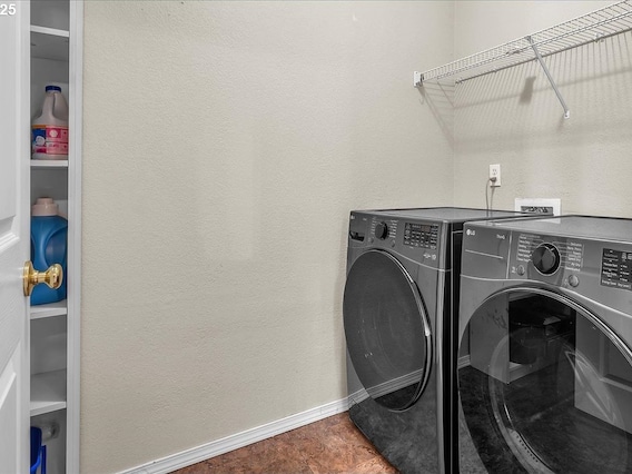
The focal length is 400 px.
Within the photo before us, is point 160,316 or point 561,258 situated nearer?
point 561,258

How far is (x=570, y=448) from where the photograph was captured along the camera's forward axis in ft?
3.33

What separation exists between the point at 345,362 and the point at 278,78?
4.56ft

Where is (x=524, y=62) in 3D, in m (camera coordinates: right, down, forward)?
(0.99, -0.83, 1.86)

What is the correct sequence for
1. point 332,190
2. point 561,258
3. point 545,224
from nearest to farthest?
point 561,258 < point 545,224 < point 332,190

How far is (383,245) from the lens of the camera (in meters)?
1.61

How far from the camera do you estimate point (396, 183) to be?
209 centimetres

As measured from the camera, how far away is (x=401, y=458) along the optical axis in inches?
60.5

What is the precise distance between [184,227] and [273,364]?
74 cm

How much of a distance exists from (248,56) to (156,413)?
151cm

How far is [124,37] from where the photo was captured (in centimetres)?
144

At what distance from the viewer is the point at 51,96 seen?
1.37 metres

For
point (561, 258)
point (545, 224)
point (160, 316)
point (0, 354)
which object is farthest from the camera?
point (160, 316)

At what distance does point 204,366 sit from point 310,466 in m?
0.60

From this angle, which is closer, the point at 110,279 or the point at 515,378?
the point at 515,378

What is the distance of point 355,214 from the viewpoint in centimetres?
182

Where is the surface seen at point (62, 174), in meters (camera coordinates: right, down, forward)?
(-0.93, -0.23, 1.47)

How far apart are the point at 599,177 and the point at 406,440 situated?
51.5 inches

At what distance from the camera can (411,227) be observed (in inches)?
58.2

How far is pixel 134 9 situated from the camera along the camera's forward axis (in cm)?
145

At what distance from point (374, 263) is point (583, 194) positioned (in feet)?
3.06

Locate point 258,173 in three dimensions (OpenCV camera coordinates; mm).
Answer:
(-249, -278, 1719)

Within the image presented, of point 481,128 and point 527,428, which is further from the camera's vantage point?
point 481,128
